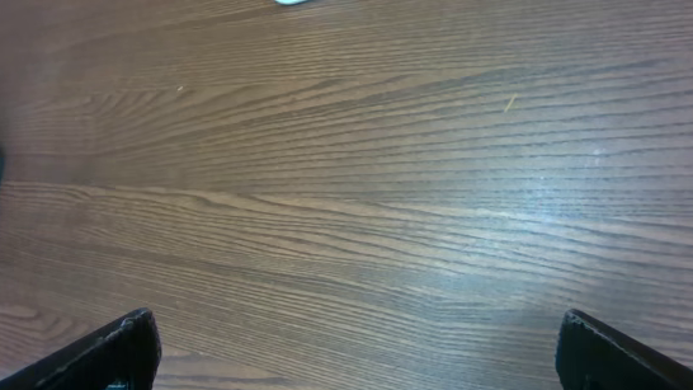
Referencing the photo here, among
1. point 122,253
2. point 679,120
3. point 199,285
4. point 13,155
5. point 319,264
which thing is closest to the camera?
point 679,120

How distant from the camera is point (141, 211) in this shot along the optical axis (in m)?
0.481

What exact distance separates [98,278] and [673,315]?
1.823 feet

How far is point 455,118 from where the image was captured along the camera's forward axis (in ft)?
1.141

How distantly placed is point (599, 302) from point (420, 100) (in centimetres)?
20.9

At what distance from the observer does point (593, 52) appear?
31.1 centimetres

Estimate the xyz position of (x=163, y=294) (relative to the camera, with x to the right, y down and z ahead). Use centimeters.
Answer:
(-19.6, 10.6, 44.8)

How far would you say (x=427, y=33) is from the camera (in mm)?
371

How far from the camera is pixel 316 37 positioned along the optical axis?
16.56 inches

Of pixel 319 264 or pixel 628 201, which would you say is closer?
pixel 628 201

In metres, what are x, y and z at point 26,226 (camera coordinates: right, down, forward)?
(-0.435, 0.043, 0.565)

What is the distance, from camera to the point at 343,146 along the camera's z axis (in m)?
0.388

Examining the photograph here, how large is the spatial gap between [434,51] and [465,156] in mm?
103

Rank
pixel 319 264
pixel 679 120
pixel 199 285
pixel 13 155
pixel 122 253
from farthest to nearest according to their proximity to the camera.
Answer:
pixel 13 155 > pixel 122 253 > pixel 199 285 > pixel 319 264 > pixel 679 120

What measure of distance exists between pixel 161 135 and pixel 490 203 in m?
0.379

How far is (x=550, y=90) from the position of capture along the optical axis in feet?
1.050

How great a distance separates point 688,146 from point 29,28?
86.3 cm

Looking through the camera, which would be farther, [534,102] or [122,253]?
[122,253]

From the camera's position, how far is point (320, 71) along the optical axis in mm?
412

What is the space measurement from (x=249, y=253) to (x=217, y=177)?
0.306ft

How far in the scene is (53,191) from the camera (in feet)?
1.820

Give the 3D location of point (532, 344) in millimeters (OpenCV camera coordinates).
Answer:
(135, 109, 298)

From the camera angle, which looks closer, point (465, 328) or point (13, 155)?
point (465, 328)
